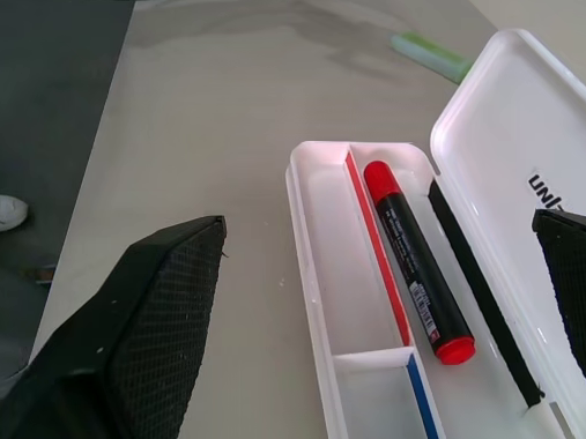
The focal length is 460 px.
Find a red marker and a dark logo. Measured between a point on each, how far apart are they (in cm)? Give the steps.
Red marker: at (450, 337), depth ≈ 19.4 cm
Dark logo: at (542, 195), depth ≈ 21.5 cm
Difference in the image plane ≈ 7.8 cm
Depth difference = 21.5 − 19.4 = 2.1 cm
Straight-line distance = √(difference in the image plane² + depth difference²) = √(7.8² + 2.1²) = 8.1 cm
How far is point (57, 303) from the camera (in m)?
0.20
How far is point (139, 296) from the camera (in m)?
0.06
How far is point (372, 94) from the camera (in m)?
0.37
